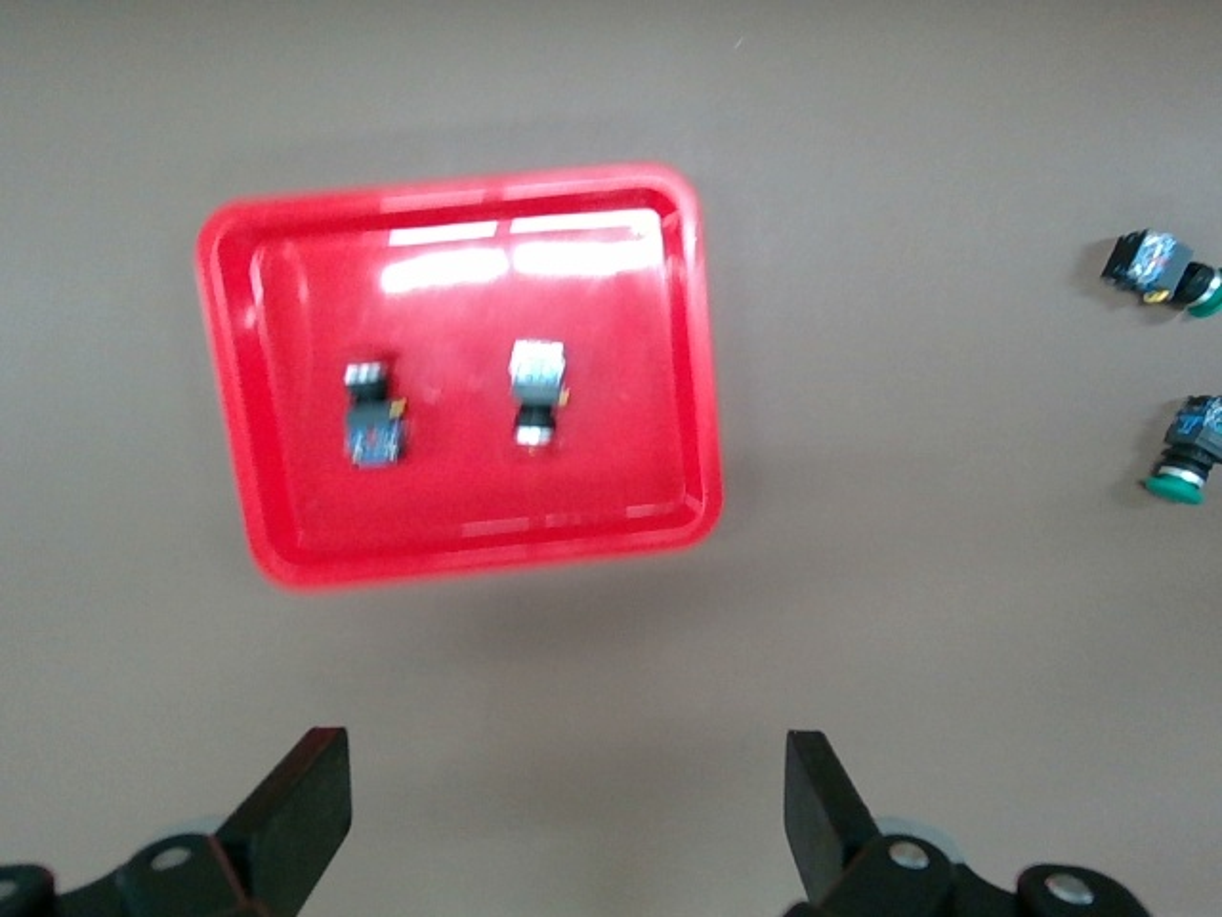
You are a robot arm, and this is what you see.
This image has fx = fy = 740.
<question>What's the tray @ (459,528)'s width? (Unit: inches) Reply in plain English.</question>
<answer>The width of the tray @ (459,528) is 13.1 inches.</answer>
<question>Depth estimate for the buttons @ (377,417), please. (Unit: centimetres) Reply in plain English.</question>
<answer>Along the camera's viewing axis, the buttons @ (377,417) is 49.6 centimetres out.</answer>
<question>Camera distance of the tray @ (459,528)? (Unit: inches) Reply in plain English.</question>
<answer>From where the picture was taken, the tray @ (459,528) is about 21.5 inches away.</answer>
